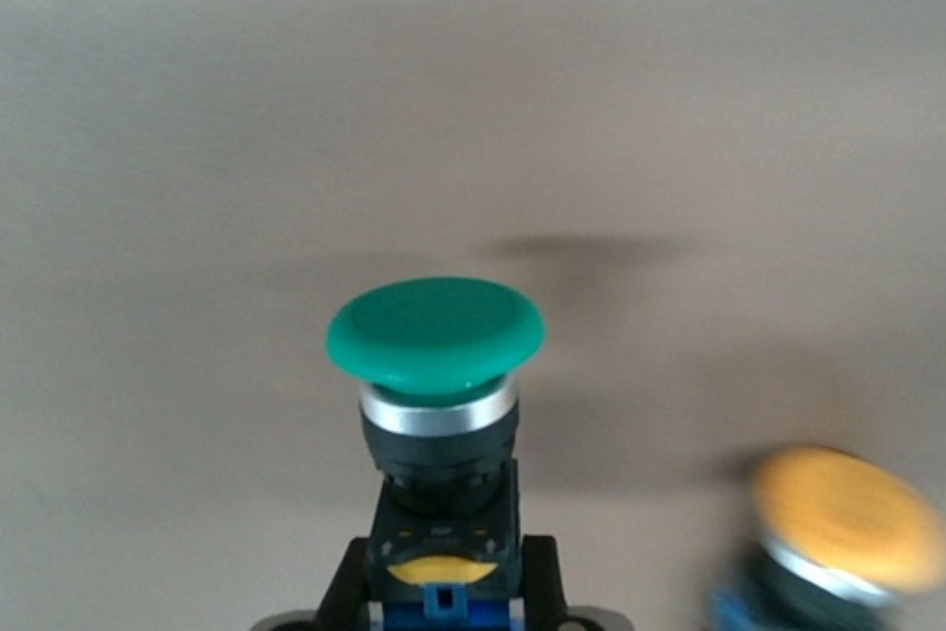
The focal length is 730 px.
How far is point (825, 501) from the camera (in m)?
0.174
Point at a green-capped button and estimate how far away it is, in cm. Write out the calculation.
Pixel: (424, 335)
Edges: (327, 337), (542, 337)
Size in the image = 542 - 327 = 215 px
Real size: about 3.8 cm
Distance from the camera = focal length * real size / size in the image = 730 * 3.8 / 215 = 12.9 cm
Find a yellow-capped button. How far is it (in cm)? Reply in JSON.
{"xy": [842, 512], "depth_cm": 17.2}
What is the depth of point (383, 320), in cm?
13.1
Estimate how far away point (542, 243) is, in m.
0.167
